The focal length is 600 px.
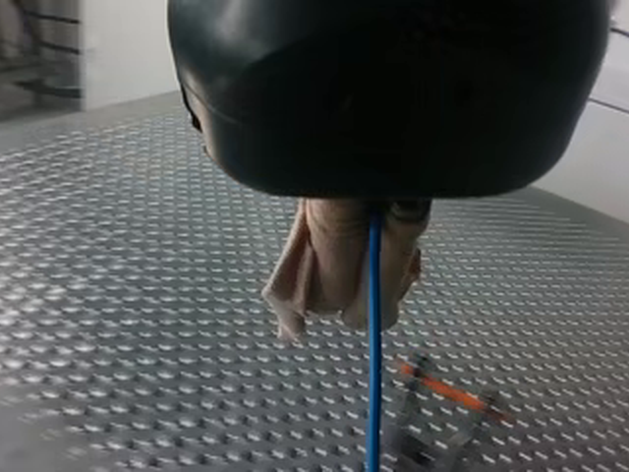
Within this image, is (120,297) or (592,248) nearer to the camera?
(120,297)

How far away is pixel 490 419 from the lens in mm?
428

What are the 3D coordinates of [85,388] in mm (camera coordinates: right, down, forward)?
(-150, 100, 391)

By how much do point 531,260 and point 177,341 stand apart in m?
0.395

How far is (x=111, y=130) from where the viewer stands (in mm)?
739

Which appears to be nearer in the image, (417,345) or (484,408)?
(484,408)

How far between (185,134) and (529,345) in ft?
1.595

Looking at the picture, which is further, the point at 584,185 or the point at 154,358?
the point at 584,185

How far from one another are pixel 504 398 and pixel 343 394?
12.7cm

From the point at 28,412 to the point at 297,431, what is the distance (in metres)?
0.168

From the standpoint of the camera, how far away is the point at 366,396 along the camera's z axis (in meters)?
0.428

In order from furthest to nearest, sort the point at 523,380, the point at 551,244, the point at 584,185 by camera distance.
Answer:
1. the point at 584,185
2. the point at 551,244
3. the point at 523,380

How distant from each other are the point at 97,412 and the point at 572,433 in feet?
1.088

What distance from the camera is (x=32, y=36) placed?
2.238 m

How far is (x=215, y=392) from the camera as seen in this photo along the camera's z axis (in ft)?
1.334

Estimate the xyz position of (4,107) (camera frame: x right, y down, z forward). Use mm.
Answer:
(-1145, -476, 2248)

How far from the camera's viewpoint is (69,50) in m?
2.252

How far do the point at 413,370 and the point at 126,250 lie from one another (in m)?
0.269

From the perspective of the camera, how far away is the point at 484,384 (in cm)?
46.1

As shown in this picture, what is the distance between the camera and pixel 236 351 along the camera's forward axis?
0.446 meters

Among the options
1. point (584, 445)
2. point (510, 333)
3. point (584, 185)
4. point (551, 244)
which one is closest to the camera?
point (584, 445)

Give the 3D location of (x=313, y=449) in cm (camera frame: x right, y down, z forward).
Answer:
(-0.1, 13.7, 38.0)

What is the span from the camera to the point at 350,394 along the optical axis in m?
0.426
